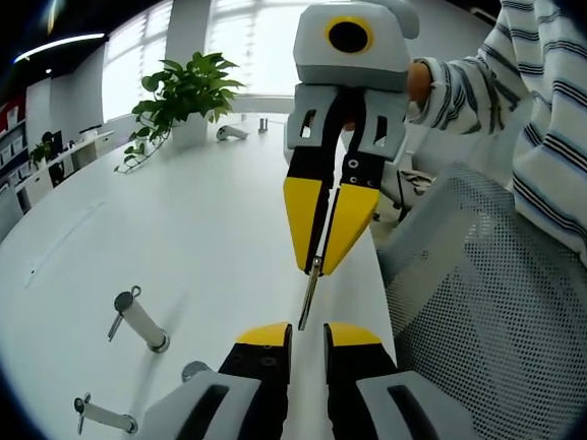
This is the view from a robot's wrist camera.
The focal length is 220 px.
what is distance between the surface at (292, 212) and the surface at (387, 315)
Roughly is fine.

0.15 m.

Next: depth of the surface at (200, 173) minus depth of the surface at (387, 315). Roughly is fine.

0.29 m.

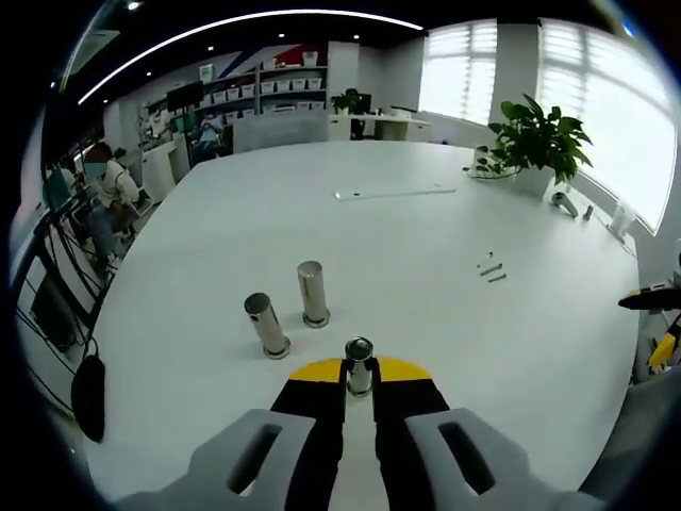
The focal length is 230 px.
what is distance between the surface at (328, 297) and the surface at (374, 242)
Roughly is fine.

0.12 m.

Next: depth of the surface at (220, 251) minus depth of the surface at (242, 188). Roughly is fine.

-0.18 m.

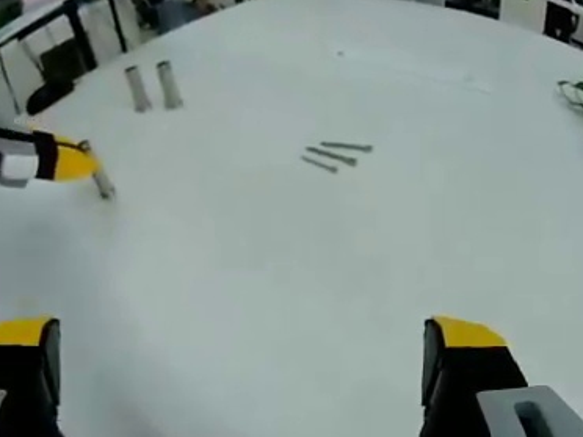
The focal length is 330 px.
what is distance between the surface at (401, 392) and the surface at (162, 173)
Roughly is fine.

0.29 m.

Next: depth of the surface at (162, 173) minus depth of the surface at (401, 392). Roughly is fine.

0.15 m.

